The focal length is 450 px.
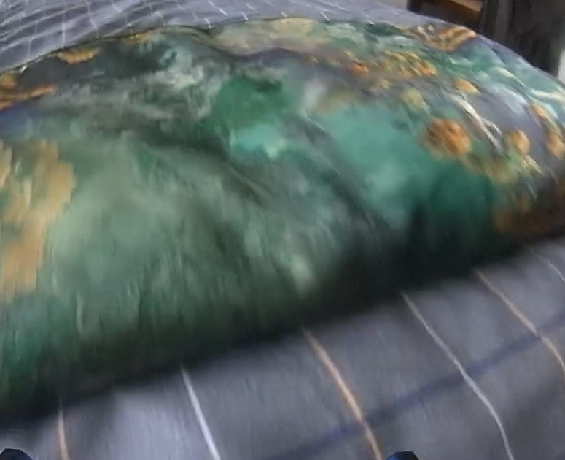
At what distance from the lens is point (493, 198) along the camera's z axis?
0.179 metres

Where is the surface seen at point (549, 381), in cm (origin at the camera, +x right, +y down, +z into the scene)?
(9.9, 4.7, 13.6)

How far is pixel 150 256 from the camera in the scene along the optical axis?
13.5 cm

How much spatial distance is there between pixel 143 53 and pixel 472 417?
0.254 m

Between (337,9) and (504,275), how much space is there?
2.004 ft

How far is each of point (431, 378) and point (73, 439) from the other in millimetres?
116

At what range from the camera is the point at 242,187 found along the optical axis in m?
0.159

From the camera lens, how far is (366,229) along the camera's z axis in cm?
15.5

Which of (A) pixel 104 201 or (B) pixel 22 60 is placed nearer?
(A) pixel 104 201

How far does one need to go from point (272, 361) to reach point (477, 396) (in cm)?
7.0

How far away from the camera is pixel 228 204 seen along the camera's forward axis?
0.151 meters

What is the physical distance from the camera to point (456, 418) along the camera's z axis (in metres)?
0.127

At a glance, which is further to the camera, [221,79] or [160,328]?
[221,79]

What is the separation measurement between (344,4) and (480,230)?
2.143ft

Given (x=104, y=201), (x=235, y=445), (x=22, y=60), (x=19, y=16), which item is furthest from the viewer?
(x=19, y=16)

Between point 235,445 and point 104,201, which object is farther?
point 104,201

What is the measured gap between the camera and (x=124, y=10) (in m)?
0.677

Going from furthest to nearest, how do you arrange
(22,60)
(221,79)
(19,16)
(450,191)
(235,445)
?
(19,16)
(22,60)
(221,79)
(450,191)
(235,445)

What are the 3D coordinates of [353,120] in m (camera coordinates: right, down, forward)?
(0.031, -0.047, 0.189)

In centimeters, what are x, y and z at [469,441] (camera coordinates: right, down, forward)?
(6.1, 6.1, 12.1)

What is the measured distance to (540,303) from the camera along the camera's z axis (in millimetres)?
166

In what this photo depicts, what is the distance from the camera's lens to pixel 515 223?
188 millimetres

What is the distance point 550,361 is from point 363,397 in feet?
0.255
